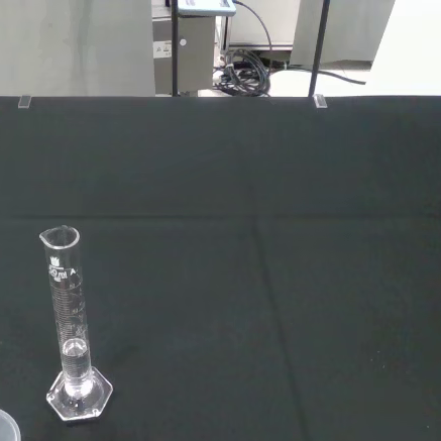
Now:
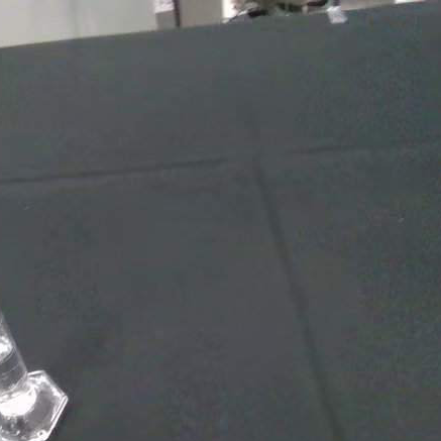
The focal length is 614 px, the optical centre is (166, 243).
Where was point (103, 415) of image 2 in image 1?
[139, 401]
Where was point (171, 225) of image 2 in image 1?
[187, 264]
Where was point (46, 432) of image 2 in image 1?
[99, 410]
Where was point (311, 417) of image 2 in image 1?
[288, 413]
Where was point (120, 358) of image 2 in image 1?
[151, 362]
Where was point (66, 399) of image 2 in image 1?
[111, 388]
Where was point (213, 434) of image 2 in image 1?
[219, 420]
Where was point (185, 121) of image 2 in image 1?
[197, 180]
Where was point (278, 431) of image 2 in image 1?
[264, 421]
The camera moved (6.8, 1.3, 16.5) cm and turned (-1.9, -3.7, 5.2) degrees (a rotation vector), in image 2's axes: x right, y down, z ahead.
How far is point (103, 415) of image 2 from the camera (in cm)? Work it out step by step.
In image 1: (139, 401)
Lens distortion: small
With the camera's turn undone = (139, 401) rotated by (1.9, 3.7, -5.2) degrees = (192, 379)
Disparity in x = 192 - 103 = 89 px
Pixels from centre = 192 - 166 = 26 px
Depth = (focal length · move right - pixels from centre · move ahead) / disparity = (614 · 6.8 - 26 · 16.5) / 89 = (4175.2 - 429) / 89 = 3746.2 / 89 = 42.1 cm
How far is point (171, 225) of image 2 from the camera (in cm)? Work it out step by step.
In image 1: (187, 264)
Lens distortion: small
With the camera's turn undone = (187, 264) rotated by (1.9, 3.7, -5.2) degrees = (228, 240)
Disparity in x = 228 - 171 = 57 px
Pixels from centre = 228 - 166 = 62 px
Depth = (focal length · move right - pixels from centre · move ahead) / disparity = (614 · 6.8 - 62 · 16.5) / 57 = (4175.2 - 1023) / 57 = 3152.2 / 57 = 55.3 cm
